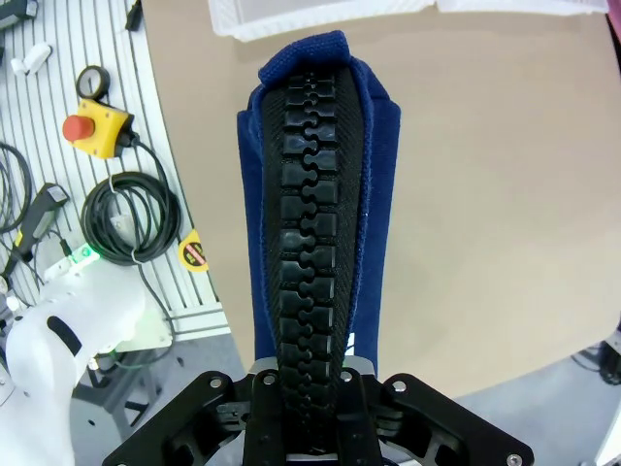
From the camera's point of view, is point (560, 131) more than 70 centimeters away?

No.

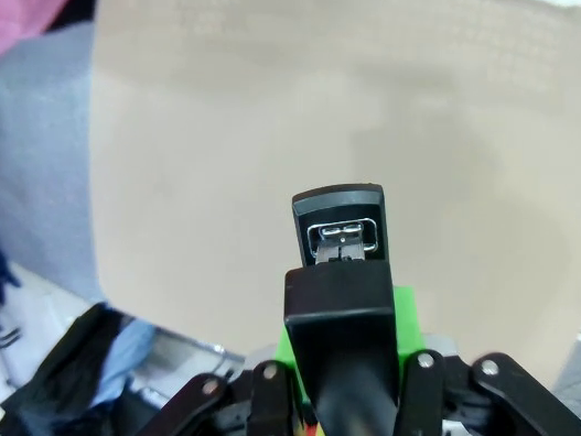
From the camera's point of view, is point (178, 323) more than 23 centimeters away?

Yes.

